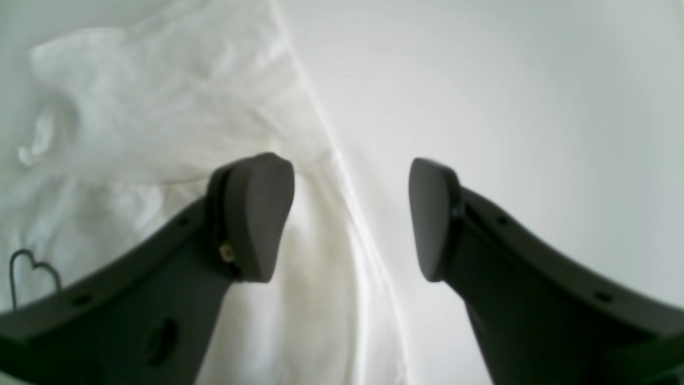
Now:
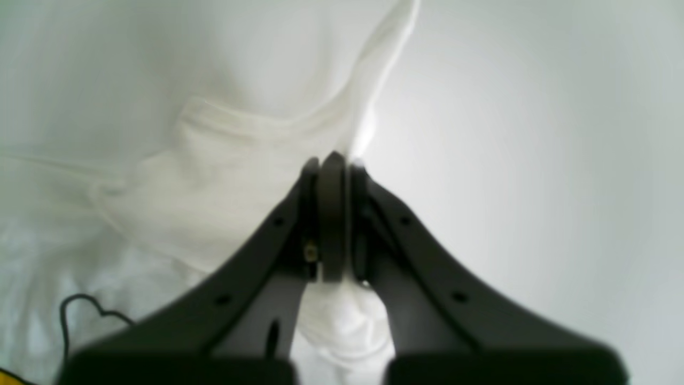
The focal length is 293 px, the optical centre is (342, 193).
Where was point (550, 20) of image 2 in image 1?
out of view
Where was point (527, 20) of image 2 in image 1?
out of view
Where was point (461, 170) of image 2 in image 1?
[344, 116]
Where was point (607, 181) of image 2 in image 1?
[480, 106]
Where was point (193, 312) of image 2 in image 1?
on the gripper
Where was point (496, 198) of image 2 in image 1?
[377, 136]
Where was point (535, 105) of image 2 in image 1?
[407, 50]
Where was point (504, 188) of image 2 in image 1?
[384, 126]
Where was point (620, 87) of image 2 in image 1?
[487, 21]
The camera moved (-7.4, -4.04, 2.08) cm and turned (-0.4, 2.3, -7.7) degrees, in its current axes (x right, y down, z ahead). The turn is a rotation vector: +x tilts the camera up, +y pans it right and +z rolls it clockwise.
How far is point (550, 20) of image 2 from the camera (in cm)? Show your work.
Match in image 1: out of view, so can't triangulate
Depth ≈ 20.2 cm
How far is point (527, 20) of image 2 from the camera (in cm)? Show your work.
Match in image 1: out of view, so can't triangulate
Depth ≈ 20.1 cm
